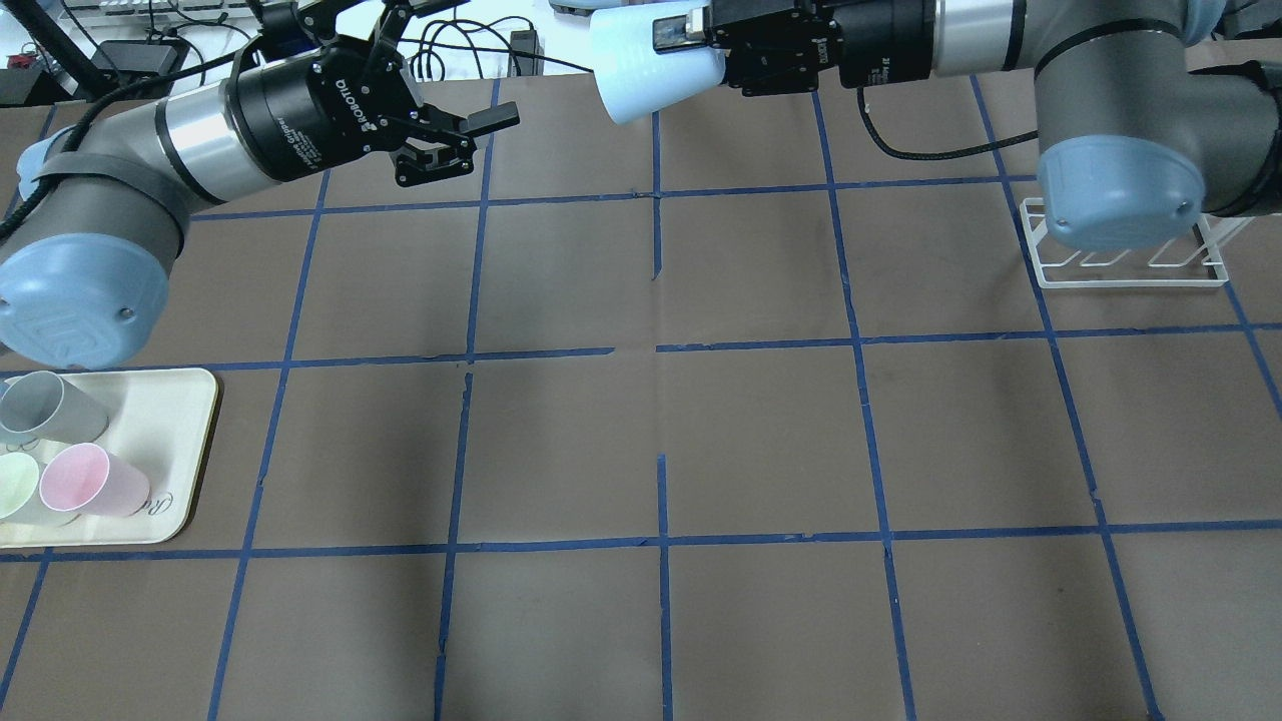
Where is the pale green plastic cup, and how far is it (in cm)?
(19, 474), 80.7 cm
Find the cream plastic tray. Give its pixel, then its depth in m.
(161, 417), 0.876 m
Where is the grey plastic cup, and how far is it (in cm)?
(39, 402), 84.3 cm
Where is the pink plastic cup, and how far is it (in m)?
(78, 477), 0.812 m
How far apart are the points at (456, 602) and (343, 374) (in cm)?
33.2
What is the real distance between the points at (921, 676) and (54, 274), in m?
0.783
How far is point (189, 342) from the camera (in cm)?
93.0
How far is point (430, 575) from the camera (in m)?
0.783
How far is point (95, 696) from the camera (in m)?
0.748
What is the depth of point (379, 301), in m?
0.937
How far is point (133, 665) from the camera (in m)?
0.766
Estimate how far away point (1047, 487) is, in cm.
78.9
